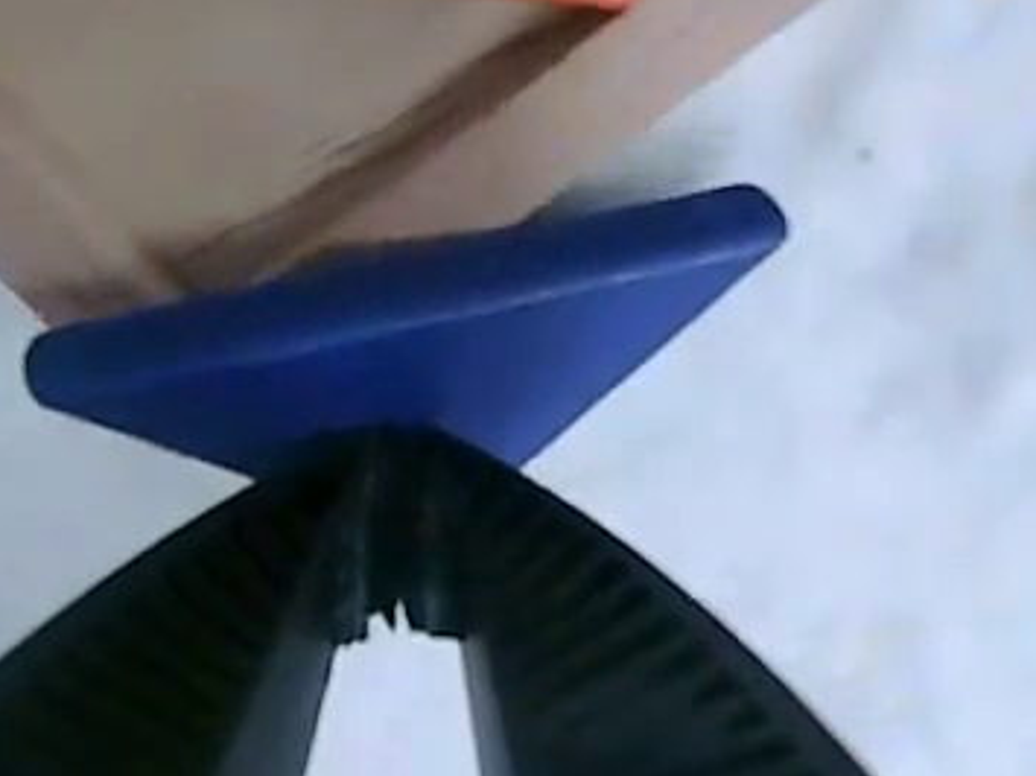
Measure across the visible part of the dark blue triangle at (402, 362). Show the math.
Real size: about 5.8 cm
Edges: (79, 417), (704, 312)
Apparent size = sqrt((704 - 79)^2 + (417 - 312)^2) = 634 px
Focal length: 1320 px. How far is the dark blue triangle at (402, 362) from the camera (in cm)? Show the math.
Distance from the camera = focal length * real size / apparent size = 1320 * 5.8 / 634 = 12.1 cm
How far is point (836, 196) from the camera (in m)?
0.132
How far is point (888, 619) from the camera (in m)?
0.151
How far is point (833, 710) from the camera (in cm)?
15.6
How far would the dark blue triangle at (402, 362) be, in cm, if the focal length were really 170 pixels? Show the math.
Distance from the camera = focal length * real size / apparent size = 170 * 5.8 / 634 = 1.6 cm
